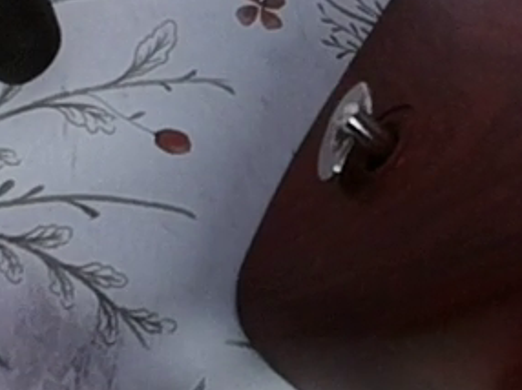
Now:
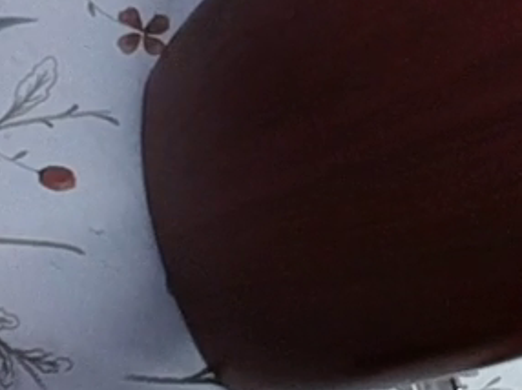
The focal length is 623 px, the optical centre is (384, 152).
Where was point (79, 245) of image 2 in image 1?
[191, 209]
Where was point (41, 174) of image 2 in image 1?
[157, 135]
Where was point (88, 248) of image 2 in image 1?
[199, 213]
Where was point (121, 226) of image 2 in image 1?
[232, 194]
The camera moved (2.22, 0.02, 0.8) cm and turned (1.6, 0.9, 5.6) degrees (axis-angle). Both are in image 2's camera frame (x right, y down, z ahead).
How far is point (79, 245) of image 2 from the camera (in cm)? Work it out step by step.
In image 1: (191, 209)
Lens distortion: too large to triangulate
Depth ≈ 11.8 cm
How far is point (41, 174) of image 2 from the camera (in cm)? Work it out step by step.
In image 1: (157, 135)
Lens distortion: too large to triangulate
Depth ≈ 11.8 cm
